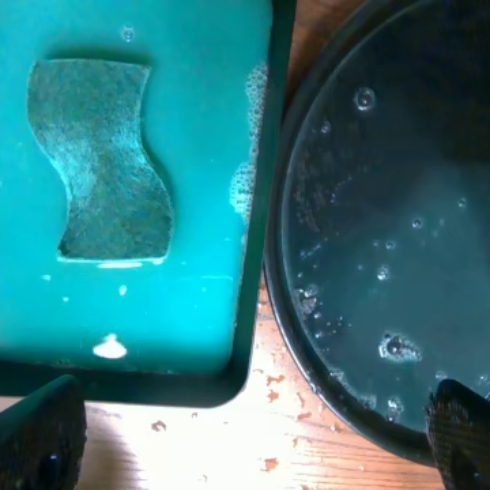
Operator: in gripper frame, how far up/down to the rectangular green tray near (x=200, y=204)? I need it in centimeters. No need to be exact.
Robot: 3 down
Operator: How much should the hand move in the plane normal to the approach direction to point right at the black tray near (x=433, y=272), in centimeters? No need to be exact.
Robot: 13 to the right, then 8 down
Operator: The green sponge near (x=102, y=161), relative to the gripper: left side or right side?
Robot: left
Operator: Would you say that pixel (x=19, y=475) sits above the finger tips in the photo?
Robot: no
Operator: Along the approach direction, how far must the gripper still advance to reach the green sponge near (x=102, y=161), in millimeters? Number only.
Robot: 186
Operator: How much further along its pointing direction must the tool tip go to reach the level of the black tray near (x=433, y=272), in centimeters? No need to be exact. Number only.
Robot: 20
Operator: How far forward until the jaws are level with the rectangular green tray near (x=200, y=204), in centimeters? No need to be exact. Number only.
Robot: 19
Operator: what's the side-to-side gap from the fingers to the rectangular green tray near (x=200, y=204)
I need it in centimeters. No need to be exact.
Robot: 4 to the left
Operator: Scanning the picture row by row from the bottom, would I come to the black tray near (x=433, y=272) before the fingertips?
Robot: no
